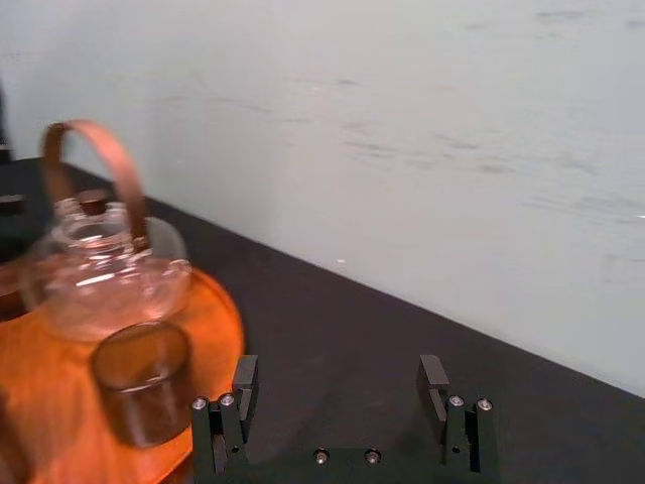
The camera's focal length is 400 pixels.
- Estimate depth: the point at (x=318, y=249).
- 0.501 m
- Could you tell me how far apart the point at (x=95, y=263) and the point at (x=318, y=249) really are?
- 0.252 m
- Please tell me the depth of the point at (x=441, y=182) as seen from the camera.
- 0.383 m
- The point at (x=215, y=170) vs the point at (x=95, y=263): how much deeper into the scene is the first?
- 0.224 m
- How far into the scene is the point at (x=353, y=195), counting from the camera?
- 0.443 m
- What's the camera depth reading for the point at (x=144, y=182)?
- 0.662 m
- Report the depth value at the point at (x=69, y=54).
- 0.656 m
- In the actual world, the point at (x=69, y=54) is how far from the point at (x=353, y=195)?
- 0.570 m
